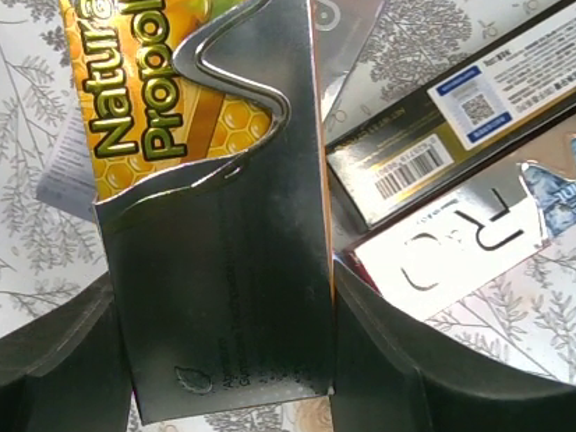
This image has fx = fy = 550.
**Let me know the depth of the spot at column 402, row 325. Give it in cm. Tell me briefly.**
9.9 cm.

**Let me know the depth of the spot at column 131, row 265. Give it in cm. Tell me briefly.**
10.9 cm.

**Let me know the depth of the spot at column 10, row 298. Give it in cm. Tell me briefly.**
30.8 cm.

**Let me know the depth of the spot at column 303, row 153. Give it in cm. Tell me briefly.**
10.7 cm.

**Let me know the depth of the spot at column 566, row 137. Give it in cm. Tell me briefly.**
27.6 cm.

**Let me know the depth of the spot at column 269, row 191. Give it in cm. Tell me briefly.**
10.9 cm.

**Give me the depth of the spot at column 162, row 244. Give it in cm. Answer in a sentence.**
I'd say 10.9 cm.

**Kindly provide the distance between the spot at column 10, row 298 and the spot at column 162, row 244. Give it in cm. Answer in a sentence.**
It's about 24.5 cm.

